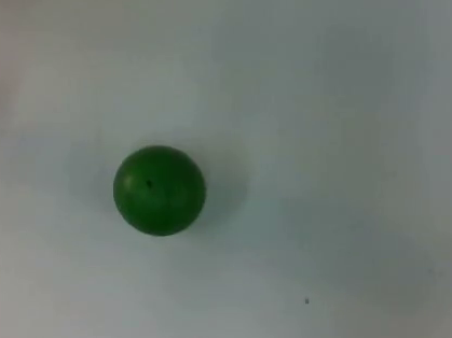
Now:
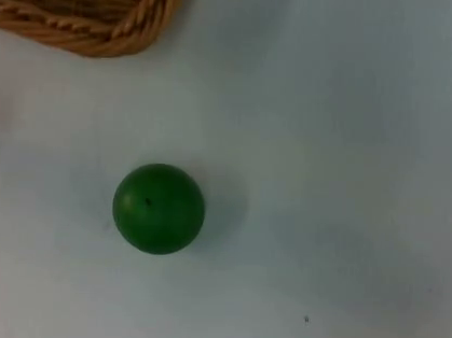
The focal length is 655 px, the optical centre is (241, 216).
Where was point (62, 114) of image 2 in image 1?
[62, 96]
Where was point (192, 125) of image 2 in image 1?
[193, 106]
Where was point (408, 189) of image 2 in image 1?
[409, 170]
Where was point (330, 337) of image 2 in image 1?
[331, 318]
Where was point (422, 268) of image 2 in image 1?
[423, 249]
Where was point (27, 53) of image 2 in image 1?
[26, 34]
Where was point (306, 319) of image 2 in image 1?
[306, 299]
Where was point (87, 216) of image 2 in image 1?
[89, 199]
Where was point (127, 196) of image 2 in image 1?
[128, 178]
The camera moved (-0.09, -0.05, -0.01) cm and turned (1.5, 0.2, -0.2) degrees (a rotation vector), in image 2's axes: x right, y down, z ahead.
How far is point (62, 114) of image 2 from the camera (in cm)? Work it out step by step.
Match in image 1: (62, 96)
Lens distortion: small
Corrected for the turn = (62, 96) rotated by (-1.5, -0.2, 0.2) degrees = (61, 113)
Shift in x = 61 − 62 = -1 px, too small to triangulate
Depth ≈ 35.6 cm
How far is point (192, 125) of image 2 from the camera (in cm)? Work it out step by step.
Match in image 1: (193, 106)
Lens distortion: small
Corrected for the turn = (193, 106) rotated by (-1.5, -0.2, 0.2) degrees = (191, 123)
Shift in y = 123 − 125 = -2 px, too small to triangulate
Depth ≈ 35.4 cm
